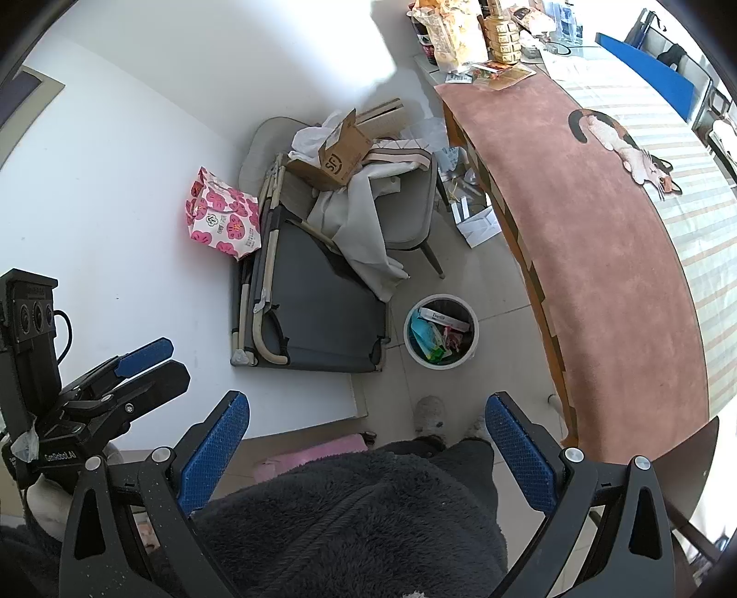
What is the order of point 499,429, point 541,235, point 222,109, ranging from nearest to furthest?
point 499,429 → point 541,235 → point 222,109

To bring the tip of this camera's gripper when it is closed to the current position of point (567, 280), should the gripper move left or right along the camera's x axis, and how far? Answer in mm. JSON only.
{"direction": "right", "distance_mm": 318}

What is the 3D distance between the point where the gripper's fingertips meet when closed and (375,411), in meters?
1.149

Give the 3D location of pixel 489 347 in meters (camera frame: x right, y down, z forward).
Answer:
(0.491, 0.164, 1.055)

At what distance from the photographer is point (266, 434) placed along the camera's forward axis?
69.2 centimetres

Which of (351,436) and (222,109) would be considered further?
(351,436)

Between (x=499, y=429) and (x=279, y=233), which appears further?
(x=279, y=233)

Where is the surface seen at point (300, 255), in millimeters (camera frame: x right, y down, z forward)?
(-189, -147, 791)

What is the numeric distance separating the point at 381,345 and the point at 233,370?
2.323 feet

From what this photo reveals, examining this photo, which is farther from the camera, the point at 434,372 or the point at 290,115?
the point at 434,372

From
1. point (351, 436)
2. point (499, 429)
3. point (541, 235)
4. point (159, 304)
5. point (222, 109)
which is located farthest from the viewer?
point (351, 436)

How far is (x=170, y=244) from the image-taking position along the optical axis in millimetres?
560

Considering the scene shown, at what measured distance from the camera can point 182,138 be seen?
0.611m

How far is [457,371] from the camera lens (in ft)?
3.580

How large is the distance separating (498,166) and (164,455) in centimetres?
59.5

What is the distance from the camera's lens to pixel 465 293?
3.753 ft

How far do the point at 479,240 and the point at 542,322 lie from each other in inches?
27.31

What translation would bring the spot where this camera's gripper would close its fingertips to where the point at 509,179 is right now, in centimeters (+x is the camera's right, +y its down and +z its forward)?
(26.4, -27.2, 31.2)

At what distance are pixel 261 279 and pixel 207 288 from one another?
15.2cm

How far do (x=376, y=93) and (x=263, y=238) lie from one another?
2.084 feet

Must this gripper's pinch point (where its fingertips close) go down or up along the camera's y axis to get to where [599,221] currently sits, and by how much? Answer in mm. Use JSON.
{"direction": "up", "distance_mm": 183}

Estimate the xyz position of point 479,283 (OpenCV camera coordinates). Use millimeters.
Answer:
(471, -99, 1125)

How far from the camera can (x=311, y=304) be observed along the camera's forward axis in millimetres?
829

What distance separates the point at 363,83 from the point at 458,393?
119.7 centimetres

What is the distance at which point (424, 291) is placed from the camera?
1224 millimetres

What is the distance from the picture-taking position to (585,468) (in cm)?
6.1

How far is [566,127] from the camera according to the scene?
0.395 m
